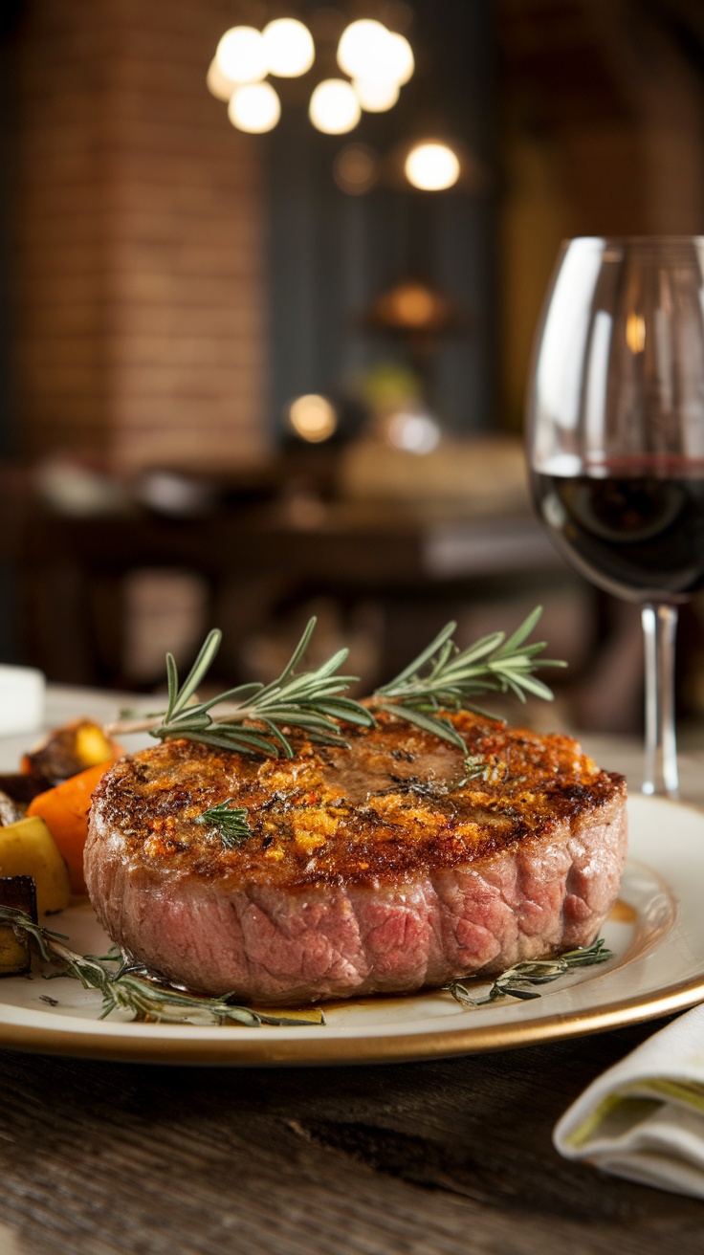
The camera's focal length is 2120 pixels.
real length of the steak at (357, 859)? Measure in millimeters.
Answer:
112 millimetres
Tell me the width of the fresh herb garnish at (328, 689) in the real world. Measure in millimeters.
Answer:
29 millimetres
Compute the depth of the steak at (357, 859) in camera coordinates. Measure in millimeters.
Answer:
430 millimetres
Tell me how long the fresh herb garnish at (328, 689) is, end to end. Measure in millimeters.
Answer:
109 millimetres
